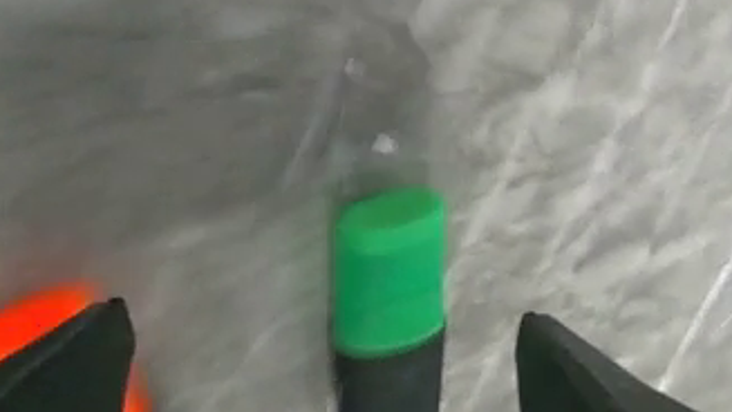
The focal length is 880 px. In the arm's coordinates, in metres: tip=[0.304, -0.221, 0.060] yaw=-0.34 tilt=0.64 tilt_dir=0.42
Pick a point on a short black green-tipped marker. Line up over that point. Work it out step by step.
Short black green-tipped marker: at (390, 236)
Spot straight below the gripper: (237, 230)
Offset right in the image ≈ 0.028 m
Offset up in the image ≈ -0.001 m
Image right, in the arm's axes = (cos(yaw), sin(yaw)) = (cos(-0.34), sin(-0.34)) = (0.943, -0.333)
Image up, in the arm's axes = (-sin(yaw), cos(yaw)) = (0.333, 0.943)
Move = offset right × image right + offset up × image up = 0.028 × (0.943, -0.333) + (-0.001) × (0.333, 0.943) = (0.026, -0.010) m
New position = tip + move = (0.304, -0.221) + (0.026, -0.010) = (0.330, -0.231) m
Distance to move = √(0.026² + (-0.010)²) = 0.028 m
Lined up to begin with (within 0.02 m)? 0.028 ≥ 0.02, so no
